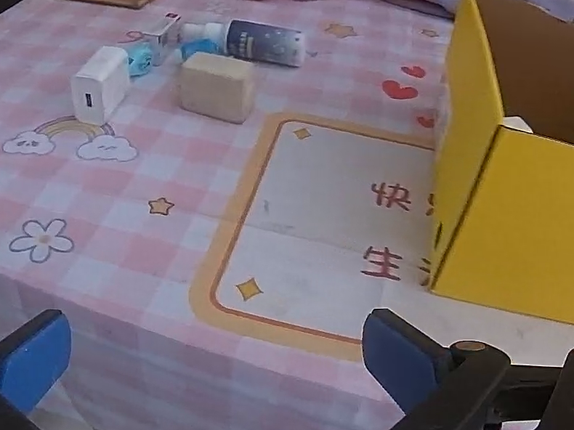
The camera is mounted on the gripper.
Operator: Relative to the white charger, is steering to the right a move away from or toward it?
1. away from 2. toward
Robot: 1. away from
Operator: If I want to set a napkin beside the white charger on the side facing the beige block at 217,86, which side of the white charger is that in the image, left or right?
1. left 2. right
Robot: 2. right
